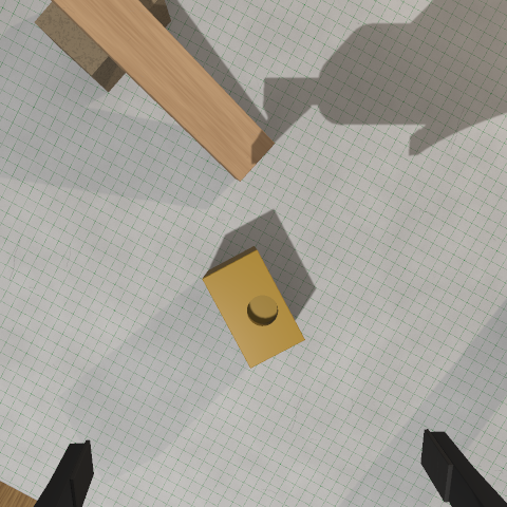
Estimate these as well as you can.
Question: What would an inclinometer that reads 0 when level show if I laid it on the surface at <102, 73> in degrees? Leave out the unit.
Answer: 90

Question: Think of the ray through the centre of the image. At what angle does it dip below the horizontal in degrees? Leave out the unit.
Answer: 86

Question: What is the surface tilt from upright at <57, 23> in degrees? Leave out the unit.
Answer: 90

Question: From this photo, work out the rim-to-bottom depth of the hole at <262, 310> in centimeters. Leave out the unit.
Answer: 1.0

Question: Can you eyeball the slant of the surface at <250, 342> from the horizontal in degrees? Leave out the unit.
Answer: 0

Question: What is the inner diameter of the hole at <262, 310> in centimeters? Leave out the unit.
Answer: 2.3

